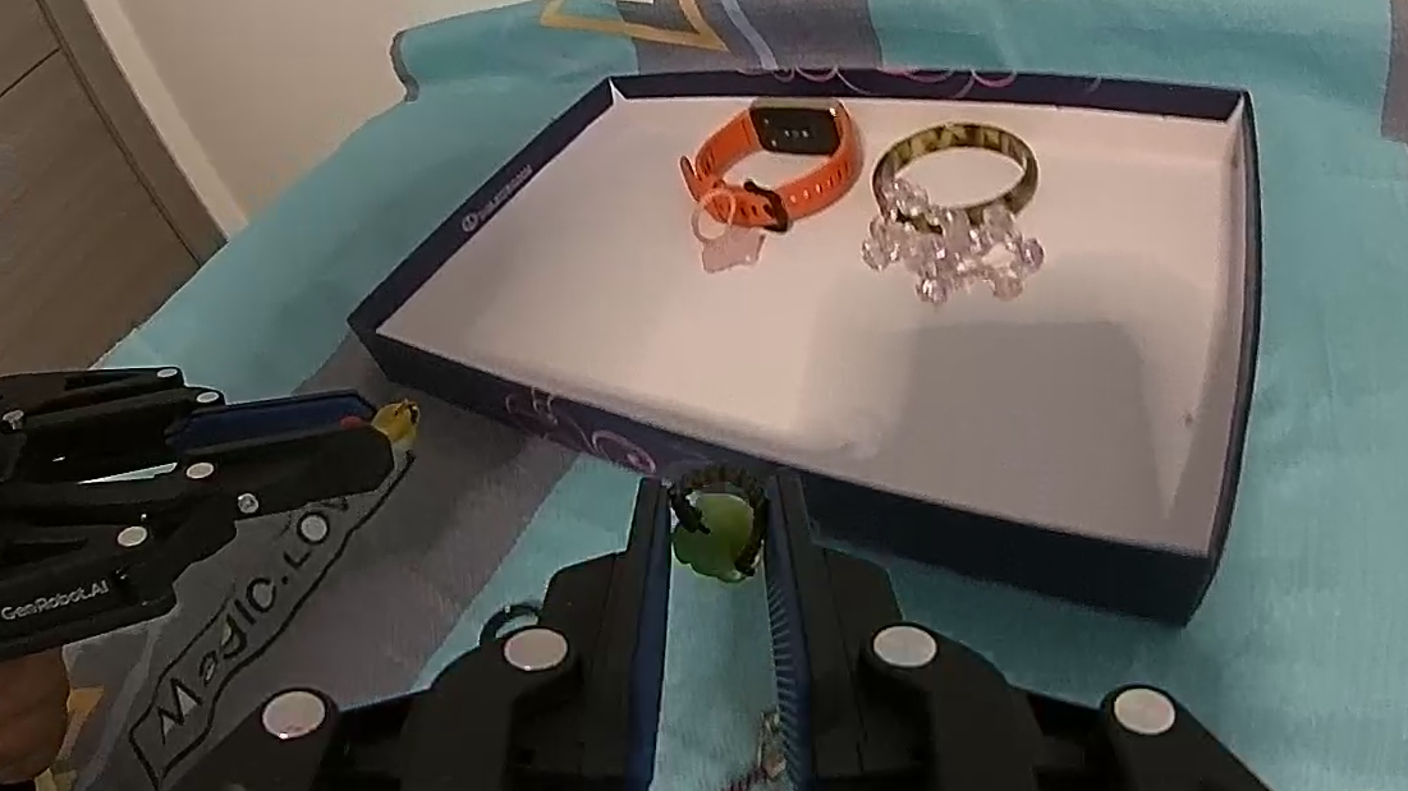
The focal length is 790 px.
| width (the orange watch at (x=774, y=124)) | 2.7 inches |
